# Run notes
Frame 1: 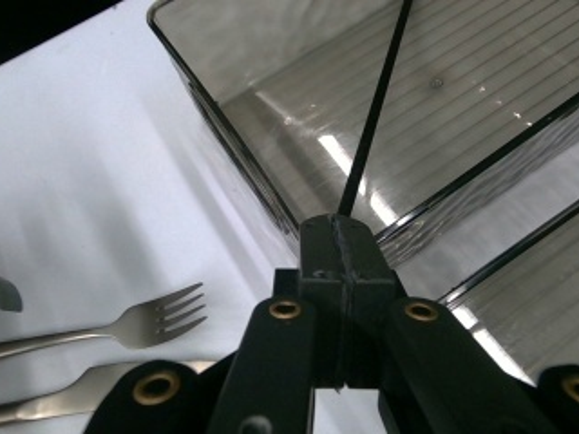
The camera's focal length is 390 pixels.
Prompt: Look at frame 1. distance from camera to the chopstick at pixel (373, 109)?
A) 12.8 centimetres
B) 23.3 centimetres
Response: B) 23.3 centimetres

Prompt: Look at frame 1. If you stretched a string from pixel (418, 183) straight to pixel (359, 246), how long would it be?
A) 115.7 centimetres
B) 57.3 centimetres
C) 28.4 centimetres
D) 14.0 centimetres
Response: D) 14.0 centimetres

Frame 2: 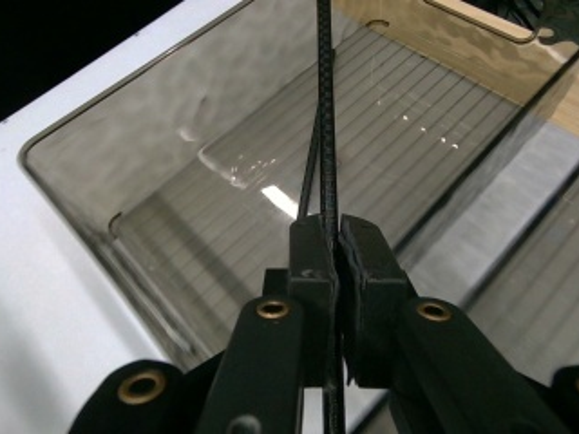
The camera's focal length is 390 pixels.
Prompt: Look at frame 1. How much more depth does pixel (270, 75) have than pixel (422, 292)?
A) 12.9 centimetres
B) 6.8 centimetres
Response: B) 6.8 centimetres

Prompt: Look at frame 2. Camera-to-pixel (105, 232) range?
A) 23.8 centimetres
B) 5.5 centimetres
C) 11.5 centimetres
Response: A) 23.8 centimetres

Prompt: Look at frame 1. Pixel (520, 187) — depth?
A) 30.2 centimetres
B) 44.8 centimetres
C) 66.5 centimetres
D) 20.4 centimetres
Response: D) 20.4 centimetres

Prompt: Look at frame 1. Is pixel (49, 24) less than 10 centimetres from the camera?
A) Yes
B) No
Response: B) No

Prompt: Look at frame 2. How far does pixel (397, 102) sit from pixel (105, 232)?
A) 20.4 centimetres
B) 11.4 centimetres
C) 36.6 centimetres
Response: A) 20.4 centimetres

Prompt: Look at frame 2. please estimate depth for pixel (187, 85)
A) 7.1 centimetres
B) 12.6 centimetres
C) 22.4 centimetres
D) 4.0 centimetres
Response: C) 22.4 centimetres

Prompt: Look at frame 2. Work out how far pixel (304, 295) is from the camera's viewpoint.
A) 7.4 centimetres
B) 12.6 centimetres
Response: A) 7.4 centimetres

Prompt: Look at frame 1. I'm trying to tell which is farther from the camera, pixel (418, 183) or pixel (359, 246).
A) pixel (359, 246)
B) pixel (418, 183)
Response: B) pixel (418, 183)

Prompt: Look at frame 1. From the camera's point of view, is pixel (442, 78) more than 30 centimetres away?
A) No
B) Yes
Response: A) No

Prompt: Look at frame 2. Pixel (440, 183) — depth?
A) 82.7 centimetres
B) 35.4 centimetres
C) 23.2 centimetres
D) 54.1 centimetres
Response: C) 23.2 centimetres

